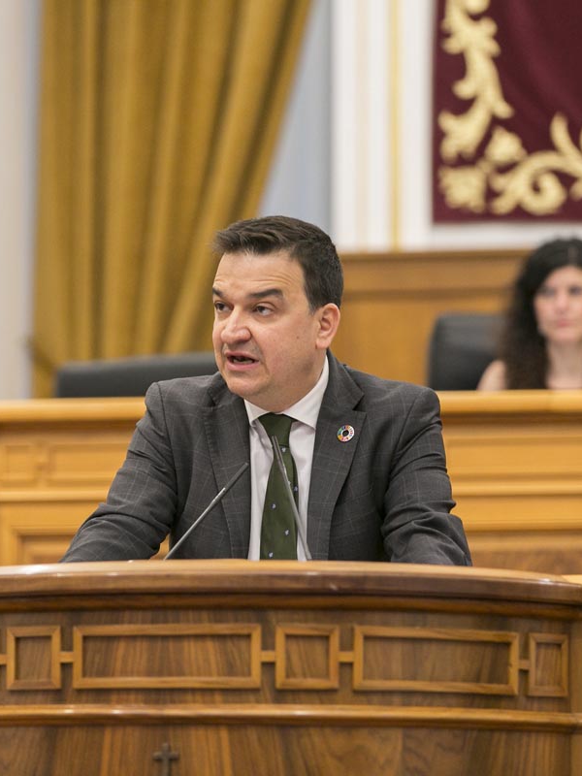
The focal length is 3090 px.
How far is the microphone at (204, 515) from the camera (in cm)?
468.4
